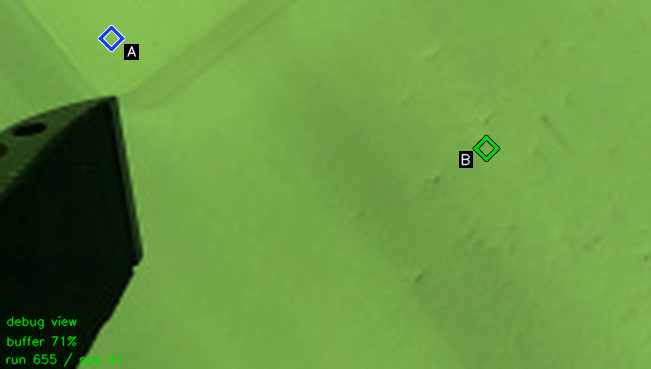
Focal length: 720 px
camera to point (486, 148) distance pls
24.1 cm
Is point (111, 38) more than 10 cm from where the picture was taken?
yes
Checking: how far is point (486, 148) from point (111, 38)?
12.3 cm
